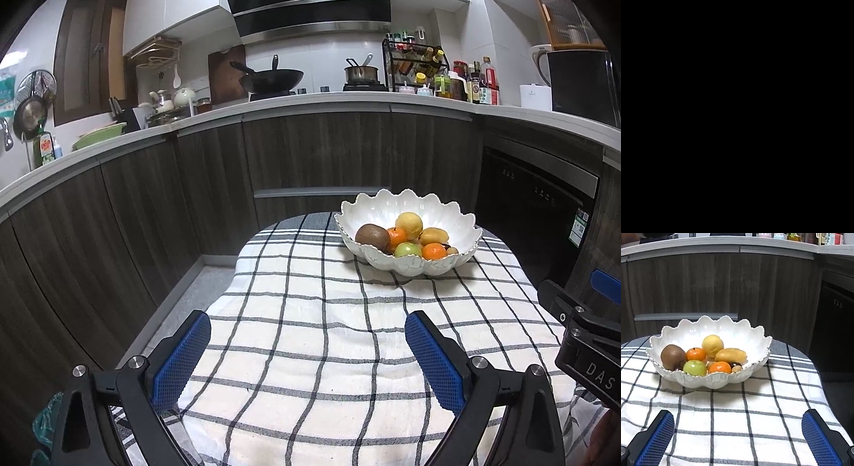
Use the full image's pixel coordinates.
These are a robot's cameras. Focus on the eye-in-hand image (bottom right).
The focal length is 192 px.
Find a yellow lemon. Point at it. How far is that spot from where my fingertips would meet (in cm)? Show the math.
Where the fingertips would meet: at (739, 412), depth ≈ 12.9 cm
Yellow lemon: at (713, 345), depth ≈ 43.9 cm
Forward = object depth − fingertip depth = 43.9 − 12.9 = 31.0 cm
Right of the fingertips ≈ -5.7 cm
Down from the fingertips ≈ -6.8 cm
Straight-line distance = √(forward² + right² + down²) = √(31.0² + (-5.7)² + (-6.8)²) = 32.2 cm
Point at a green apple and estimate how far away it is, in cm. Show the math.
Location: (694, 367)
Opposite edges: (683, 367), (707, 368)
Apparent size = √((707 − 683)² + (368 − 367)²) = 24 px
Actual size ≈ 4.8 cm
Depth = focal length × actual size ÷ apparent size = 192 × 4.8 ÷ 24 = 38.4 cm
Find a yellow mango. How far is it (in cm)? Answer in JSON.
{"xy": [731, 355], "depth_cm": 42.2}
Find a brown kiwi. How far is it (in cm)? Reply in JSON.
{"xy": [672, 357], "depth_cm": 38.8}
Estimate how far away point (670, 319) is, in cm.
96.9
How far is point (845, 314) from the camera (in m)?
0.610
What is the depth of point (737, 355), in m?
0.431
